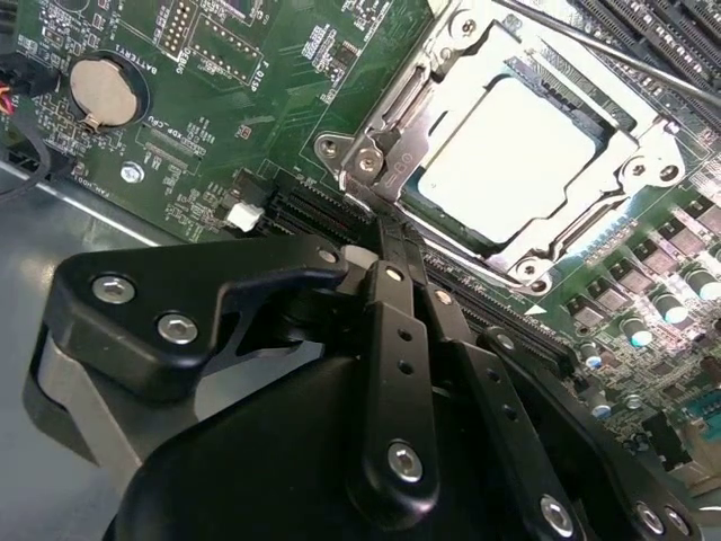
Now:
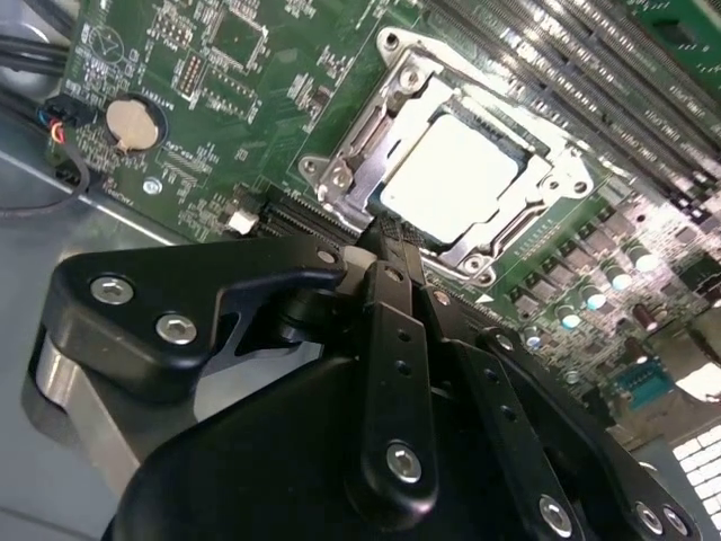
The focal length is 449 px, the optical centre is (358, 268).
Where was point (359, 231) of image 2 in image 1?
hidden
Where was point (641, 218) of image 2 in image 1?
out of view
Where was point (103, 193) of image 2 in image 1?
[71, 182]
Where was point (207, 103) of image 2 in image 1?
[200, 64]
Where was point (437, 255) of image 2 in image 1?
[484, 258]
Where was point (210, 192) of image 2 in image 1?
[203, 180]
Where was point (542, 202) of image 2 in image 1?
[621, 192]
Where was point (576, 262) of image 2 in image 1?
[655, 266]
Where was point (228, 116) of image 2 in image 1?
[226, 82]
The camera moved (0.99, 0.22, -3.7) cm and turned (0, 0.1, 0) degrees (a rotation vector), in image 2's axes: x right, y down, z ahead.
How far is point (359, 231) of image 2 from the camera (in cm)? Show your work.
Match in image 1: hidden, so can't triangulate
Estimated depth ≈ 19.5 cm
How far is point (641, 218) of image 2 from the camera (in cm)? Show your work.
Match in image 1: out of view, so can't triangulate
Estimated depth ≈ 18.5 cm
